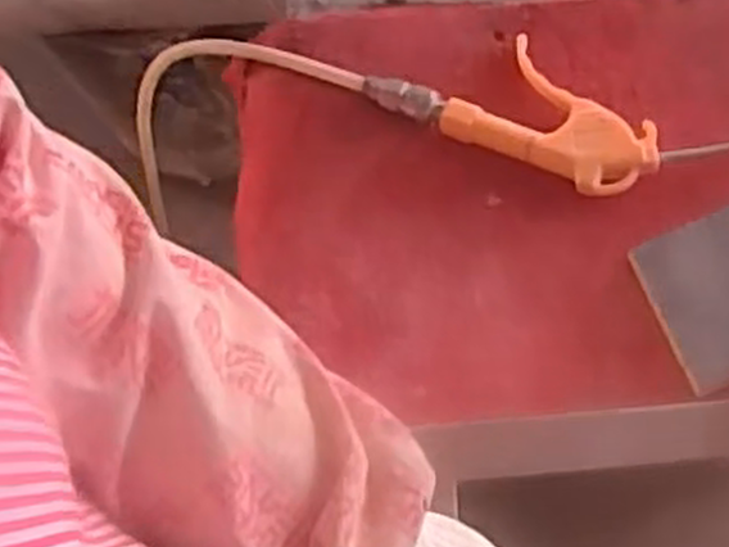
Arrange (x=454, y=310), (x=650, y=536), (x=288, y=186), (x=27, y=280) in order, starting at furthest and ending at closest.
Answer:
(x=288, y=186) > (x=454, y=310) > (x=650, y=536) > (x=27, y=280)

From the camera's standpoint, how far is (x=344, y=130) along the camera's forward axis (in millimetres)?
654

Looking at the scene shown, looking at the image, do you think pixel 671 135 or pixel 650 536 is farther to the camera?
pixel 671 135

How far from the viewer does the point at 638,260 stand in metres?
0.58

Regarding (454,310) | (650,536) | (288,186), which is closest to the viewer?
(650,536)

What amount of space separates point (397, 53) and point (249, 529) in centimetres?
38.7

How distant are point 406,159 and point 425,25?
0.10 m

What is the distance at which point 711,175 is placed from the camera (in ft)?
1.94

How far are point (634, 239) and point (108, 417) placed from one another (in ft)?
1.14

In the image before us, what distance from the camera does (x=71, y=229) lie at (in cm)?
35.3

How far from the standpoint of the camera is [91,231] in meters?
0.36

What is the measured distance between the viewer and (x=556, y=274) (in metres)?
0.59

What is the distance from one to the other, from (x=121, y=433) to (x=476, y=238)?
303 millimetres

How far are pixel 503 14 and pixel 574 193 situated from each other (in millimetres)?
137

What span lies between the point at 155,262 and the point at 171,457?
2.65 inches

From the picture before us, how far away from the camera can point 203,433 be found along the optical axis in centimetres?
35.8

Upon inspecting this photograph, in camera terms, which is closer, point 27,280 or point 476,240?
point 27,280

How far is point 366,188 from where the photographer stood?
639 millimetres

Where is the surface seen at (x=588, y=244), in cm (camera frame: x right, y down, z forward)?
(13.4, -1.8, 59.1)

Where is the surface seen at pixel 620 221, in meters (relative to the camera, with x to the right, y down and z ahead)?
(0.154, -0.032, 0.592)

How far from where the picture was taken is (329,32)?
681 mm

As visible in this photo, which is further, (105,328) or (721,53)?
(721,53)

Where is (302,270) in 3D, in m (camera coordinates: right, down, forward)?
(-0.036, -0.001, 0.642)
